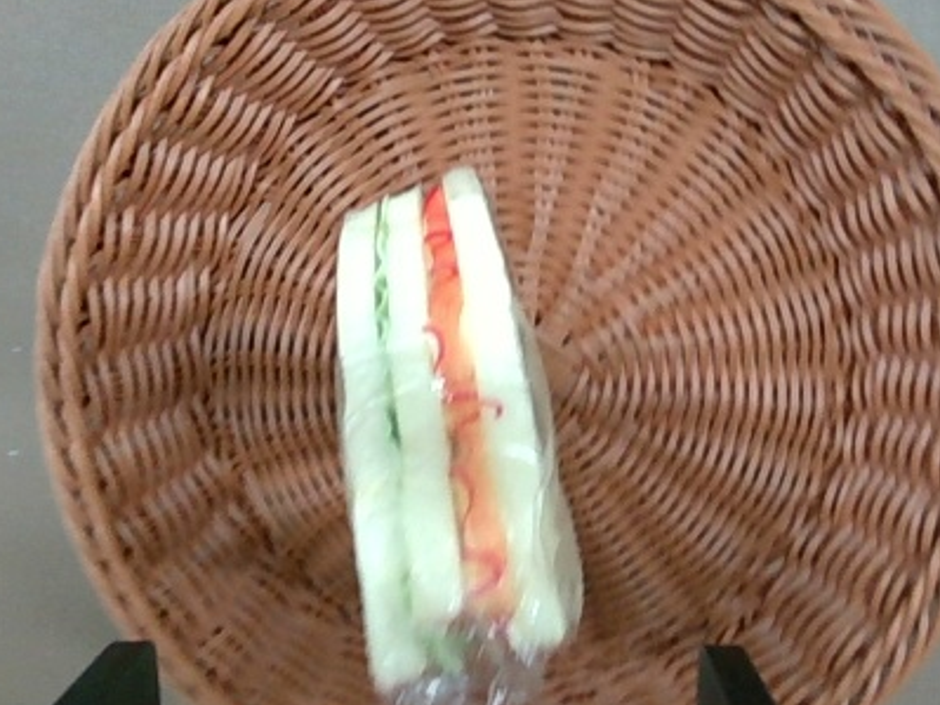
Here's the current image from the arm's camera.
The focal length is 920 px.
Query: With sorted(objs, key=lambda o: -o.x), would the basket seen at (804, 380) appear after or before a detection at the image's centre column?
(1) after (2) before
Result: 2
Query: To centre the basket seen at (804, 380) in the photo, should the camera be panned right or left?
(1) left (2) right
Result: 2
